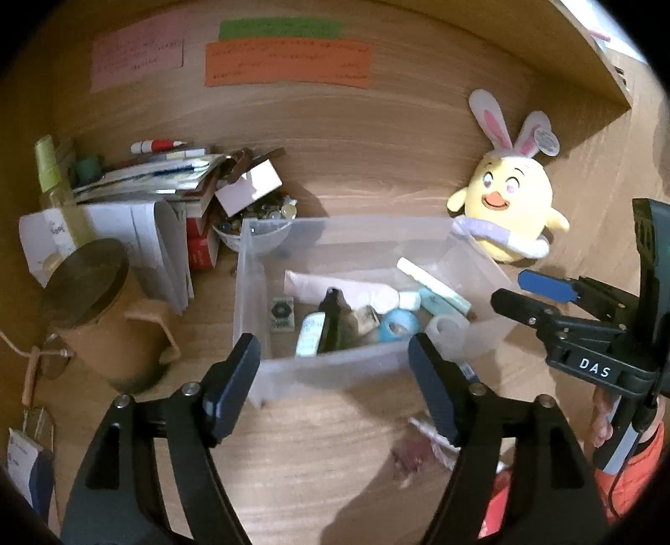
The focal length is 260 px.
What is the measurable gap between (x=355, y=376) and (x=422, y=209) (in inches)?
13.41

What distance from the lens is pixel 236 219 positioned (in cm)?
27.7

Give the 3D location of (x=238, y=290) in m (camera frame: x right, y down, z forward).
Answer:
(-0.070, 0.013, 0.177)

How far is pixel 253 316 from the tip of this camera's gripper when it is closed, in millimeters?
95

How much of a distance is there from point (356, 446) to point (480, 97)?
47.1cm

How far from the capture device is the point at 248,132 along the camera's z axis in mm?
284

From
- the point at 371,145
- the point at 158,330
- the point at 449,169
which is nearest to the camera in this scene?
the point at 158,330

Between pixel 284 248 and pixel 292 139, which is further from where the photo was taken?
pixel 292 139

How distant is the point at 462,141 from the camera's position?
35.4 centimetres

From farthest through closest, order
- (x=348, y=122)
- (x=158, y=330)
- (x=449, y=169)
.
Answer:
(x=449, y=169), (x=348, y=122), (x=158, y=330)

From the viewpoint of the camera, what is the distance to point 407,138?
1.112 ft

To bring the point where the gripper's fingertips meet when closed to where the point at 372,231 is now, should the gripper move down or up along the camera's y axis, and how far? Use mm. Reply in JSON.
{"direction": "up", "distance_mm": 81}

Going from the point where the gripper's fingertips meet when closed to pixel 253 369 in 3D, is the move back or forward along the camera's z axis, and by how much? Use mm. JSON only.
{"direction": "back", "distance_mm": 32}

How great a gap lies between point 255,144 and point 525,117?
48.2 cm

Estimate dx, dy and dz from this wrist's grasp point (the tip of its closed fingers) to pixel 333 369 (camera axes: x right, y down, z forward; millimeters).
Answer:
(-1, 29, 31)

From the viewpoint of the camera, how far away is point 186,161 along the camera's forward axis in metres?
0.199

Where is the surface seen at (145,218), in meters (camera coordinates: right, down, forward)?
(-0.154, -0.044, 0.165)

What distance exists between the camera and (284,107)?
0.274 m

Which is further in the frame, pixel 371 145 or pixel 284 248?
pixel 371 145

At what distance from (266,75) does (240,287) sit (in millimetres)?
258

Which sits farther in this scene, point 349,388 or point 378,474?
point 349,388

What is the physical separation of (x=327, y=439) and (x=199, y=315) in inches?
7.04

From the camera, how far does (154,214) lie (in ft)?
0.550

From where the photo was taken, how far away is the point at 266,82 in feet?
0.806

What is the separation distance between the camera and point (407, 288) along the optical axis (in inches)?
12.15

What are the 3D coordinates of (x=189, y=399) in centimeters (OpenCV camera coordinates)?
(-4.6, 4.0, 6.5)

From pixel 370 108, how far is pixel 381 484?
1.356 ft
